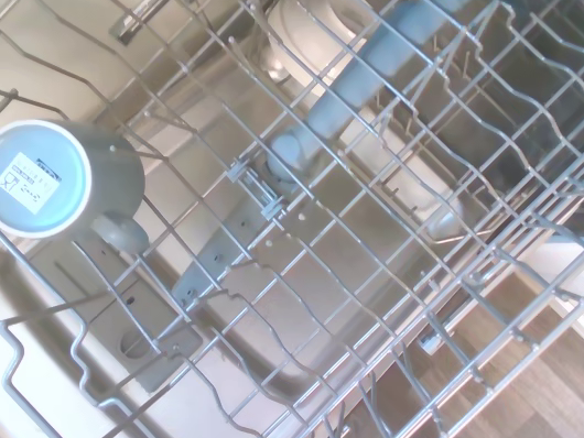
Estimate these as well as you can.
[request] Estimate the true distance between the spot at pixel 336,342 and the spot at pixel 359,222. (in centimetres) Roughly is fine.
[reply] 14 centimetres
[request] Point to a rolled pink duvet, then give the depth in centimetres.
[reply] I don't see the rolled pink duvet anywhere in the frame.
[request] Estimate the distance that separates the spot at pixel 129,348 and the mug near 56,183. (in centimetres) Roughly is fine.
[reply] 33 centimetres
